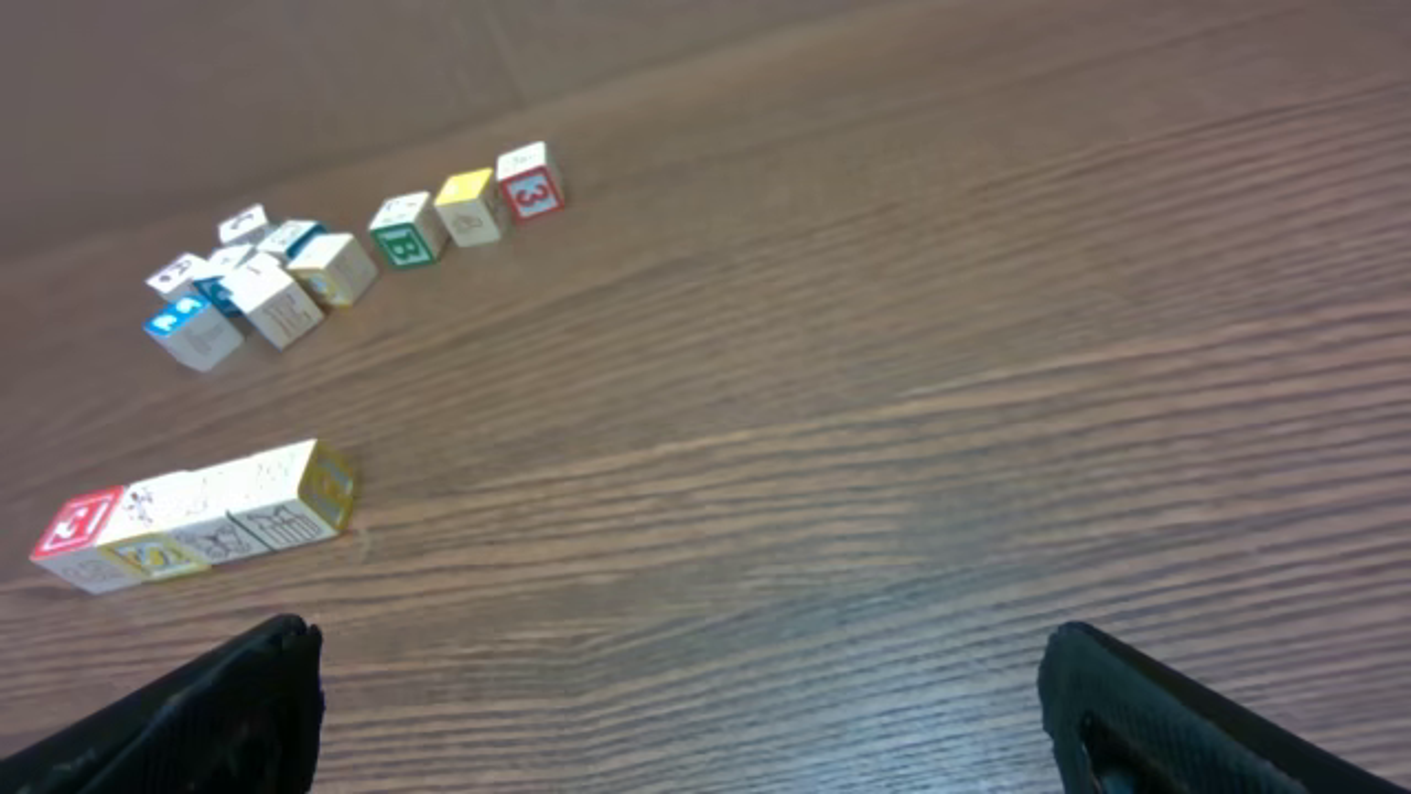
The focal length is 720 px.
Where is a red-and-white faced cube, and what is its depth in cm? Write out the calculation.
Pixel: (525, 173)
Endpoints: (518, 151), (542, 215)
Size in the image = √((542 - 518)² + (215 - 151)²) = 68 px
Real size ≈ 3.8 cm
Distance from the camera = focal length · real size / size in the image = 720 · 3.8 / 68 = 40.2 cm
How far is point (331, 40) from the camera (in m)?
0.518
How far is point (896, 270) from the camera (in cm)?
30.6
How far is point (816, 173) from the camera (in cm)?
37.4
